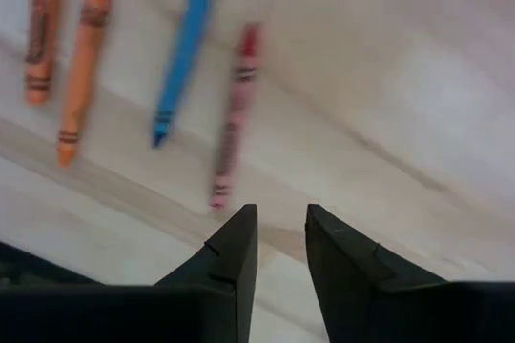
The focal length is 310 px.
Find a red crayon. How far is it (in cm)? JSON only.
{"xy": [244, 75], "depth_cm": 13.2}
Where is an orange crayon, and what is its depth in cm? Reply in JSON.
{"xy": [90, 56], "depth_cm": 13.5}
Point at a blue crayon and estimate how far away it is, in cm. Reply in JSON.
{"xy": [197, 14], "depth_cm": 12.2}
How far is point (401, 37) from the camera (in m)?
0.123
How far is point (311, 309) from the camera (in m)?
0.211
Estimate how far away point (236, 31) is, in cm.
12.9
